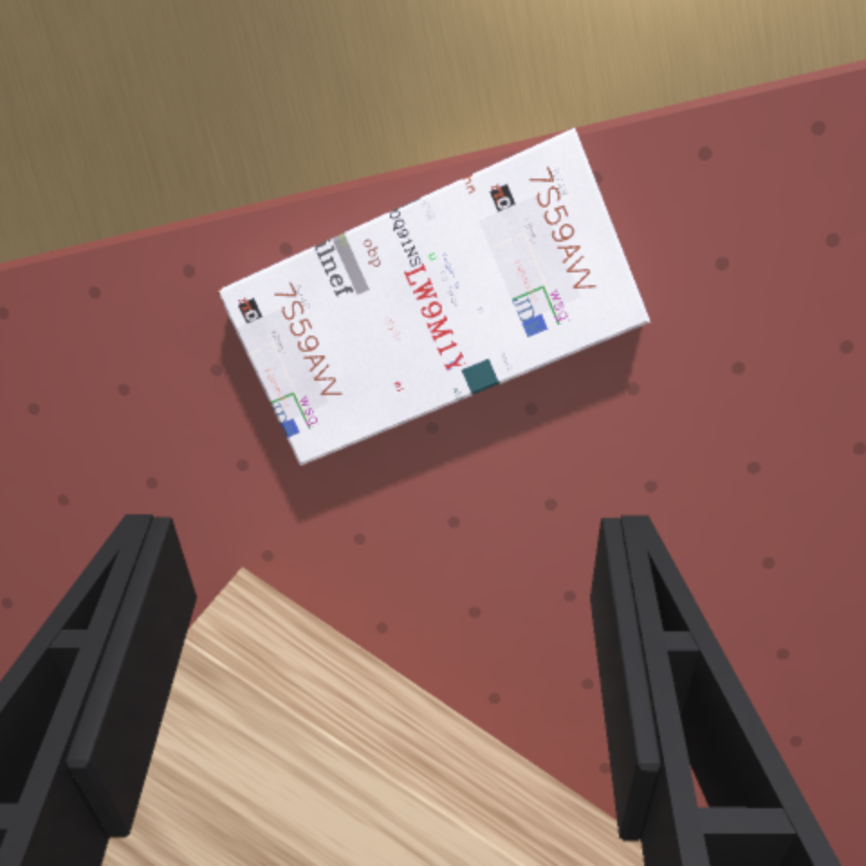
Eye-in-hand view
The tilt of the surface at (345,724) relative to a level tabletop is 90°.
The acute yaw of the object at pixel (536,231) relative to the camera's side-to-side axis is 24°.
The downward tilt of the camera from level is 75°.
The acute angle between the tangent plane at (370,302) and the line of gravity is 90°.
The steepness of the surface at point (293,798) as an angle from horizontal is 0°.
